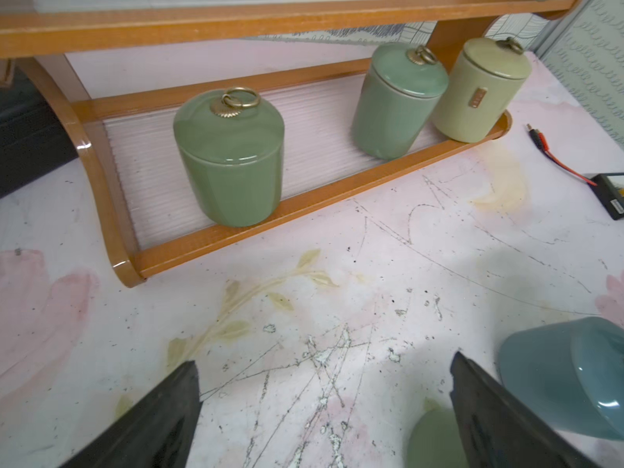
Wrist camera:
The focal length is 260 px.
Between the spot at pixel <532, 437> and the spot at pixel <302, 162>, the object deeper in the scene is the spot at pixel <302, 162>.
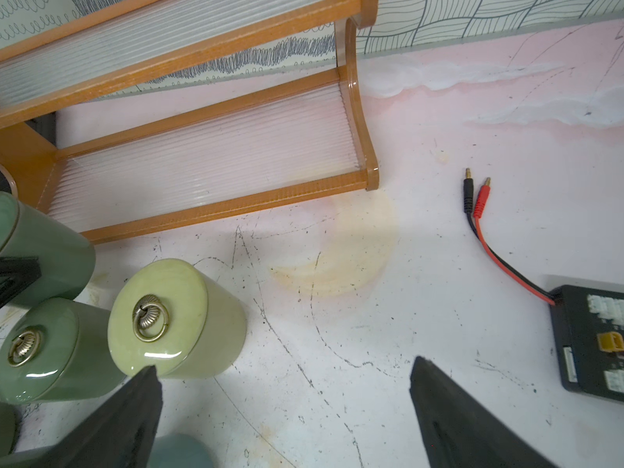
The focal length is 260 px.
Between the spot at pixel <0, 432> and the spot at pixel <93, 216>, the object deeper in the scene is the spot at pixel <93, 216>.
